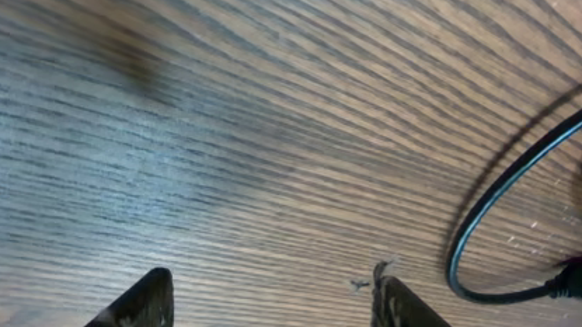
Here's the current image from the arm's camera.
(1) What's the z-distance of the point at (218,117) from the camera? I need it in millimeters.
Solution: 119 millimeters
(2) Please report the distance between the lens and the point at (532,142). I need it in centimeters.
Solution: 16.0 centimeters
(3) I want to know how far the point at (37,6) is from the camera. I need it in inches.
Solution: 3.6 inches
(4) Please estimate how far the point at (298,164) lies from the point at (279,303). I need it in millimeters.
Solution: 66 millimeters
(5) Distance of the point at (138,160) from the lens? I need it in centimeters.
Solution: 12.0 centimeters
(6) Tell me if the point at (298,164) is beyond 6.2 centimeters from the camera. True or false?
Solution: True
